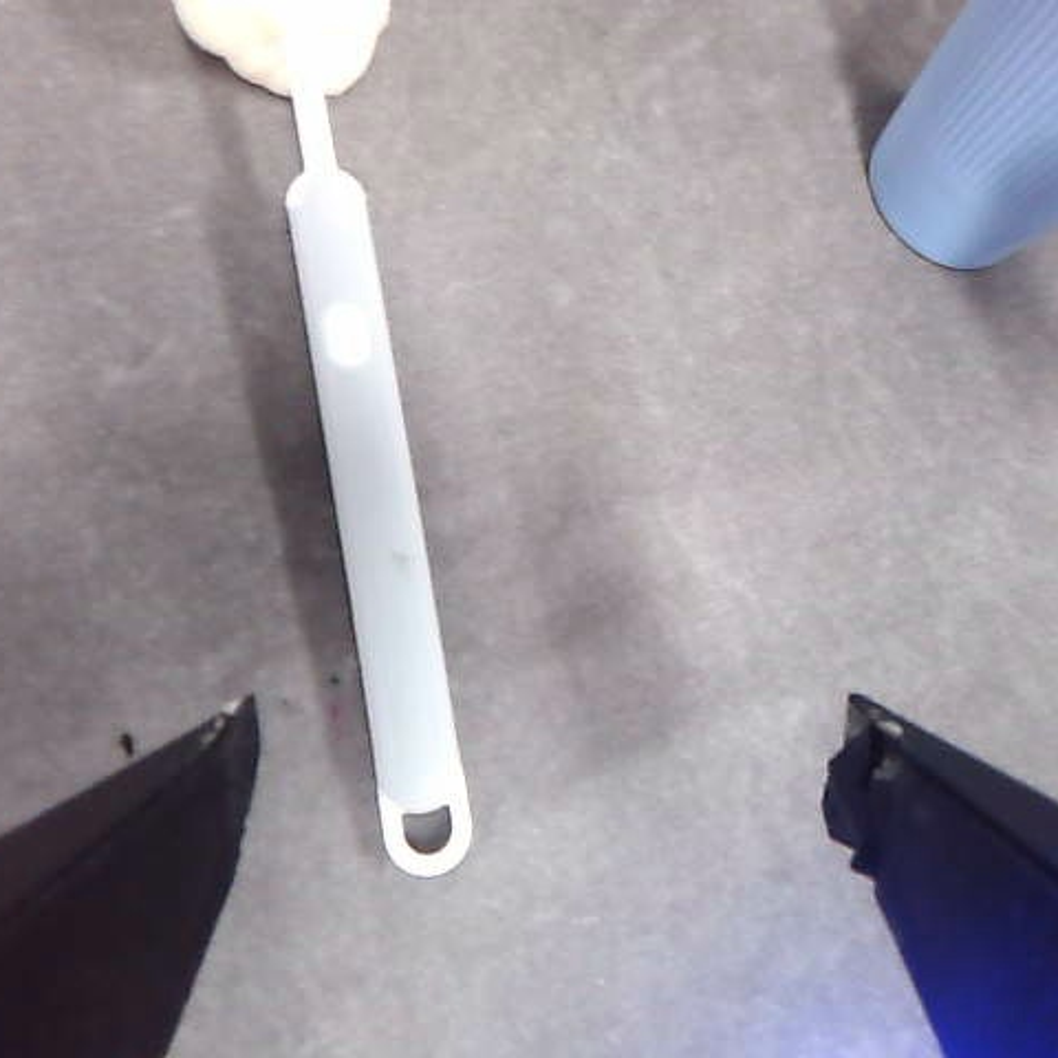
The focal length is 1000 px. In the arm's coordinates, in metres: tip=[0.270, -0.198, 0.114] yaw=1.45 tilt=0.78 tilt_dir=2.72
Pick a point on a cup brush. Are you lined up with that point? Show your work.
Cup brush: at (369, 508)
Spot straight below the gripper: (422, 813)
Gap right in the image ~ -0.017 m
Gap up in the image ~ 0.067 m
Image right, in the arm's axes = (cos(yaw), sin(yaw)) = (cos(1.45), sin(1.45)) = (0.121, 0.993)
Image up, in the arm's axes = (-sin(yaw), cos(yaw)) = (-0.993, 0.121)
Move = gap right * image right + gap up * image up = -0.017 * (0.121, 0.993) + 0.067 * (-0.993, 0.121) = (-0.069, -0.009) m
Target = tip + move = (0.270, -0.198) + (-0.069, -0.009) = (0.201, -0.207) m
Distance to move = sqrt((-0.069)**2 + (-0.009)**2) = 0.070 m
Lined up (within 0.02 m)? 0.070 >= 0.02, so no
